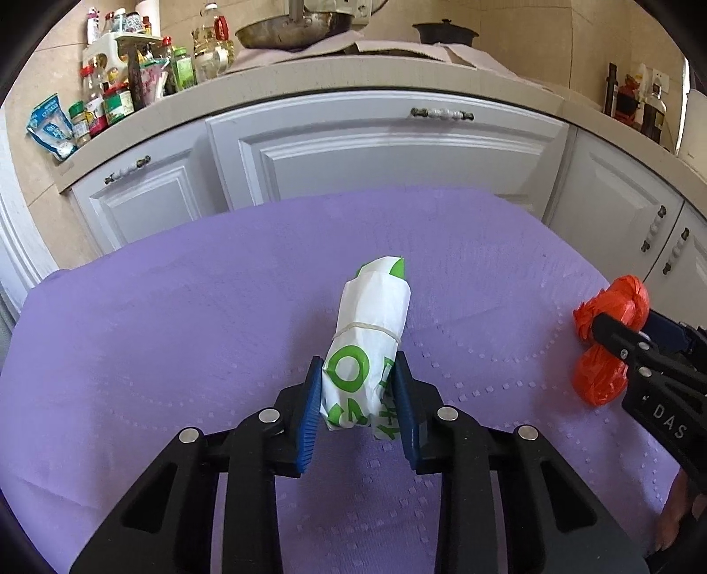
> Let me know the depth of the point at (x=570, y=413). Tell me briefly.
The depth is 0.109m.
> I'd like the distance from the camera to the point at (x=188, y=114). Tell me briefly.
Somewhere near 0.312m.
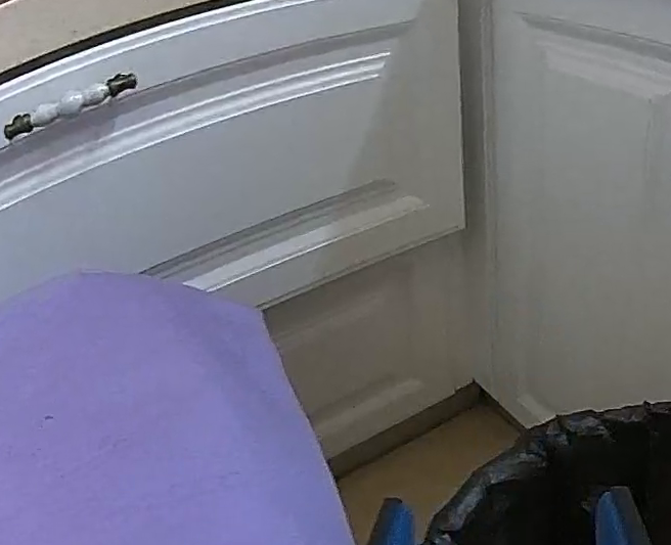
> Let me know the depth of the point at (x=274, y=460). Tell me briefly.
The depth is 0.226m.
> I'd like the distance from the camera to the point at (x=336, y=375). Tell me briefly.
Somewhere near 0.825m.
